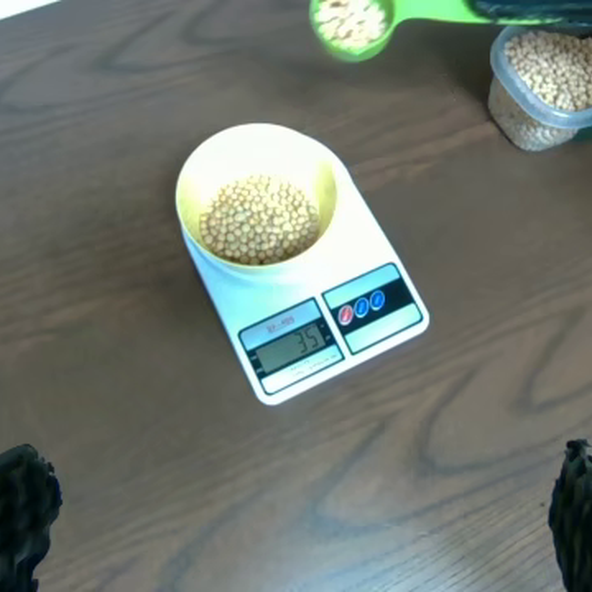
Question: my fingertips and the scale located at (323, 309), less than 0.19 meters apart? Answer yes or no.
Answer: no

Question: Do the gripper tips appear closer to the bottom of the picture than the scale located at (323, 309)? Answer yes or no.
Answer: Yes.

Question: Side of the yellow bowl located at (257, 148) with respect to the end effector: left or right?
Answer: It's left for the yellow bowl located at (257, 148).

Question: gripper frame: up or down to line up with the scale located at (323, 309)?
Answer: You'd move down.

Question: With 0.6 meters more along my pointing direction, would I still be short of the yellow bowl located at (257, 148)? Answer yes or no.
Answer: no

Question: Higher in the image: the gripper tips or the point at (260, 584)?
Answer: In the image, the gripper tips appear higher than the point at (260, 584).

